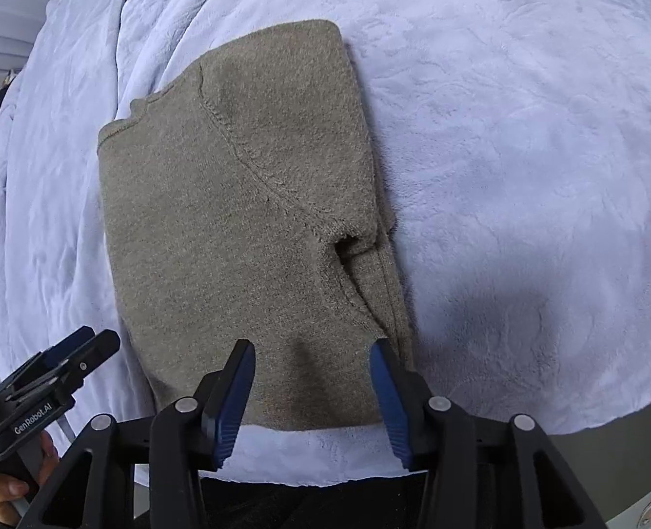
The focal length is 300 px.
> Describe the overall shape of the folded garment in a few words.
Roughly rectangular
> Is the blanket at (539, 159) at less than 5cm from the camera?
no
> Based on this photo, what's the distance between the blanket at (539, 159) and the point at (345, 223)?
Close to 11cm.
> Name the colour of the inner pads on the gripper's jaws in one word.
Blue
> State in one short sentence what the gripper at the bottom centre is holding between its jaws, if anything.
The gripper isn't holding anything between its jaws.
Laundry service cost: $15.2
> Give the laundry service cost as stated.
$15.2
